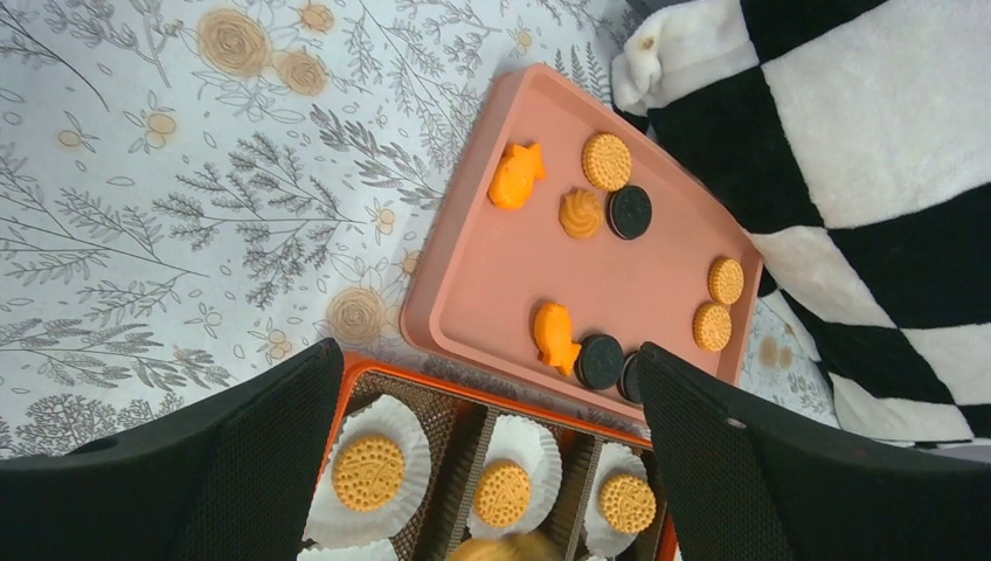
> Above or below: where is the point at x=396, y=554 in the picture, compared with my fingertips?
In the picture, the point at x=396, y=554 is below the fingertips.
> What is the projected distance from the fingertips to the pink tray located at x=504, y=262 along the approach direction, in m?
The approach-axis offset between the TCP and the pink tray located at x=504, y=262 is 0.177 metres.
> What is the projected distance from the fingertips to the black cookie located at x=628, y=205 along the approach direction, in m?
The approach-axis offset between the TCP and the black cookie located at x=628, y=205 is 0.248 metres.
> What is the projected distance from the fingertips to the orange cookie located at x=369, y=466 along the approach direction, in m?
The approach-axis offset between the TCP and the orange cookie located at x=369, y=466 is 0.037 metres.
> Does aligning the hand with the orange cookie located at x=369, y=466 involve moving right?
no
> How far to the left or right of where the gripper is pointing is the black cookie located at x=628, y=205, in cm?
Lining my fingers up with the black cookie located at x=628, y=205 takes a sideways move of 11.4 centimetres to the right.
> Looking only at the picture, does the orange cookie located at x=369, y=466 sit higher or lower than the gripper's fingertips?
The orange cookie located at x=369, y=466 is lower in the picture.
